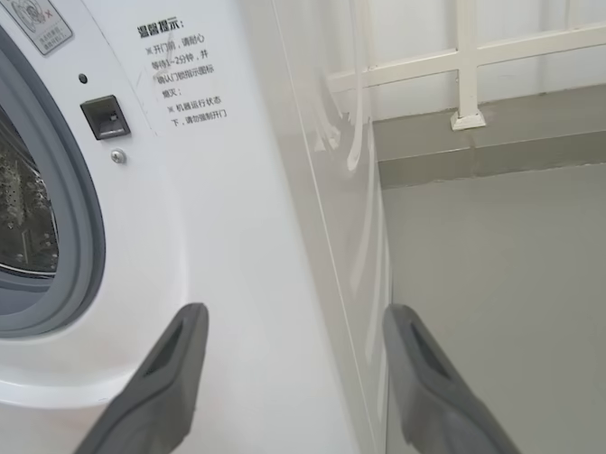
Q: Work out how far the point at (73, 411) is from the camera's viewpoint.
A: 38.4 centimetres
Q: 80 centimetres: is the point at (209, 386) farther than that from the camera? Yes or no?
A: no
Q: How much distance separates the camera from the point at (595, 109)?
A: 91.3 centimetres
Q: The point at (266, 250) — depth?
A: 24.2 centimetres
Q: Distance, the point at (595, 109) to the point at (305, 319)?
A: 92.3 centimetres
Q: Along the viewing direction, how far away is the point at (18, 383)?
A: 40.5 centimetres
